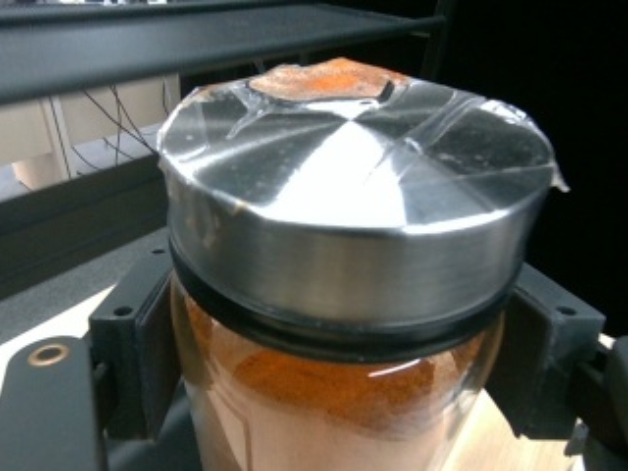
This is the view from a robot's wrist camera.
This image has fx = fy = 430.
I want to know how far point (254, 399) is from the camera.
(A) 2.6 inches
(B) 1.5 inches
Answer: A
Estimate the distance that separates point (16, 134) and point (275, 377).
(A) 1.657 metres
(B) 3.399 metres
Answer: A
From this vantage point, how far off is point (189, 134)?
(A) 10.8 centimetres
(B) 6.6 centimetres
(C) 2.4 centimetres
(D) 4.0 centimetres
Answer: B
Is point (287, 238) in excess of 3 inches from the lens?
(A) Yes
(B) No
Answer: B
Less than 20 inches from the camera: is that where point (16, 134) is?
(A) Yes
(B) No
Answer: B
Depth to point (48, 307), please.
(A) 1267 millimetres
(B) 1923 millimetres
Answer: A
